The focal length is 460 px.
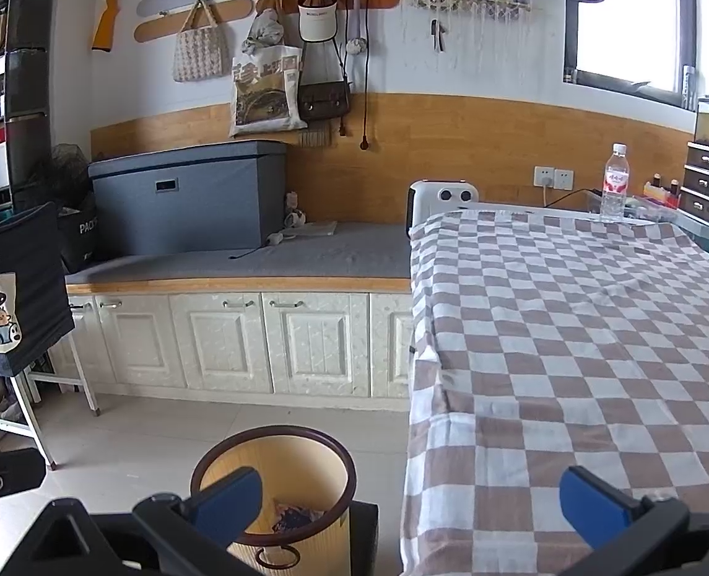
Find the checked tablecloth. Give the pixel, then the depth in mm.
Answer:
[591, 361], 429 mm

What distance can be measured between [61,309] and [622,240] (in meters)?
1.720

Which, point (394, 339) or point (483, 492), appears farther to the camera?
point (394, 339)

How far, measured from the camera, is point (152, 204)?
1611 mm

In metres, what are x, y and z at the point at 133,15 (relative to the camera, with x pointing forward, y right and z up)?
(1.709, -1.066, 1.308)

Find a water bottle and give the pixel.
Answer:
[616,181]

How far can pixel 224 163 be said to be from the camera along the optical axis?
1531 millimetres

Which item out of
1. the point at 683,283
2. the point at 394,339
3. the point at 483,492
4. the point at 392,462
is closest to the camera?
the point at 483,492

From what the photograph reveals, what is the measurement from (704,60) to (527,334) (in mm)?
1977

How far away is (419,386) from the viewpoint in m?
0.402

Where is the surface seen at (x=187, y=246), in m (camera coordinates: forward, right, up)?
(1.651, -0.627, 0.167)

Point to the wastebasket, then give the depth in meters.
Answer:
[306, 541], 0.525 meters

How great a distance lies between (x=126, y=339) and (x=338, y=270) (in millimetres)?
879

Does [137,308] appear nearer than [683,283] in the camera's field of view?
No

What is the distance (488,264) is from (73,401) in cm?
179.3

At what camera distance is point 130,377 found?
166.9 centimetres

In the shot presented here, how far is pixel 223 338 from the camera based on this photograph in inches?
60.88

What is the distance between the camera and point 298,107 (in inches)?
67.08

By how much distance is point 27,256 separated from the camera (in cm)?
119.5

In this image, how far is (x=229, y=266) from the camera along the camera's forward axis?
1492 mm
